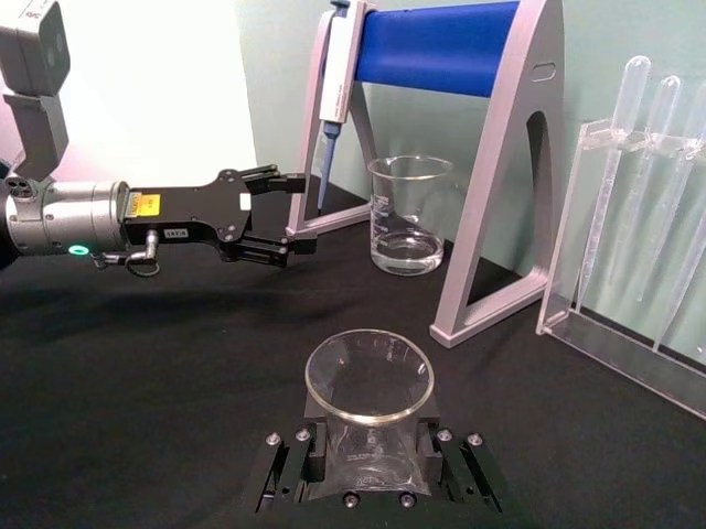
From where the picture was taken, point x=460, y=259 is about 14.3 in away.
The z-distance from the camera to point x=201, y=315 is 17.2 in.
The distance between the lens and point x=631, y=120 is 11.9 in.
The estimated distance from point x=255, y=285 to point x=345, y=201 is 11.0 in.
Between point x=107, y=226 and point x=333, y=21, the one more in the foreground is point x=107, y=226.
